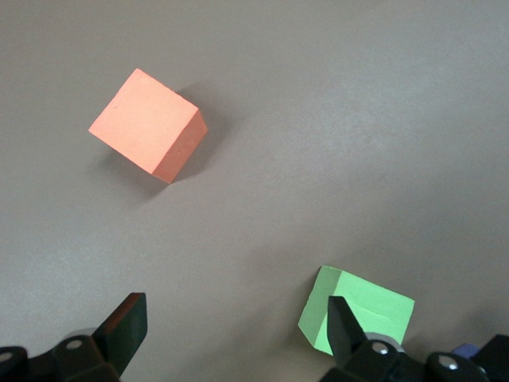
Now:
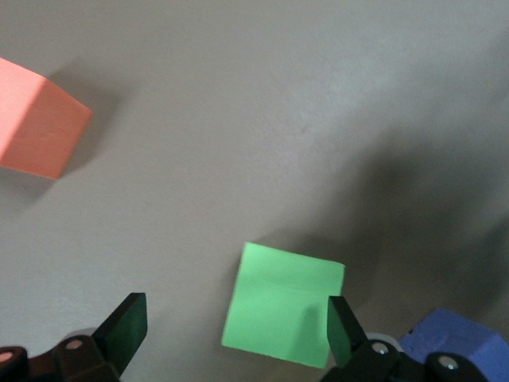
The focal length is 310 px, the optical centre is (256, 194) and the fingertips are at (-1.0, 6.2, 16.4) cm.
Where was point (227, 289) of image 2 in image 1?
[304, 296]
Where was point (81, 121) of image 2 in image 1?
[200, 138]
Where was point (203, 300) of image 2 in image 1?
[280, 304]
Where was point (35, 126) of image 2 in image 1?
[178, 145]
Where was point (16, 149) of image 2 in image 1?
[164, 162]
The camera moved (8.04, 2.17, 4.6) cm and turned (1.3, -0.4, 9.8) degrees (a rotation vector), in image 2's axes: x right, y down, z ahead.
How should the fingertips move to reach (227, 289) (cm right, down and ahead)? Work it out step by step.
Same point in image 1: (304, 296)
Lens distortion: small
Without the rotation = (304, 296) rotated by (-1.3, 0.4, -9.8) degrees = (324, 294)
Disparity in x = 324 − 227 = 97 px
Pixels from centre = 324 − 256 = 68 px
Depth = (focal length × move right − pixels from centre × move ahead) / disparity = (310 × 8.04 − 68 × 4.6) / 97 = (2492.4 − 312.8) / 97 = 2179.6 / 97 = 22.5 cm
Right of the camera = (x − centre x) × depth / focal length = (227 − 256) × 22.5 / 310 = -2.1 cm
Down from the camera = (y − centre y) × depth / focal length = (289 − 194) × 22.5 / 310 = 6.9 cm
Offset = (right, down, depth) − fingertips = (-2.1, 6.9, 22.5) − (-1.0, 6.2, 16.4) = (-1.1, 0.7, 6.1) cm
Between the fingers? no
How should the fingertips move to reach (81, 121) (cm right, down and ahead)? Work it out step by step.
Same point in image 1: (200, 138)
Lens distortion: small
Without the rotation = (200, 138) rotated by (-1.3, 0.4, -9.8) degrees = (194, 155)
Disparity in x = 194 − 81 = 113 px
Pixels from centre = 194 − 256 = -62 px
Depth = (focal length × move right − pixels from centre × move ahead) / disparity = (310 × 8.04 − (-62) × 4.6) / 113 = (2492.4 − (-285.2)) / 113 = 2777.6 / 113 = 24.6 cm
Right of the camera ≈ -14.1 cm
Down from the camera ≈ -5.9 cm
Offset = (right, down, depth) − fingertips = (-14.1, -5.9, 24.6) − (-1.0, 6.2, 16.4) = (-13.1, -12.1, 8.2) cm
Between the fingers? no
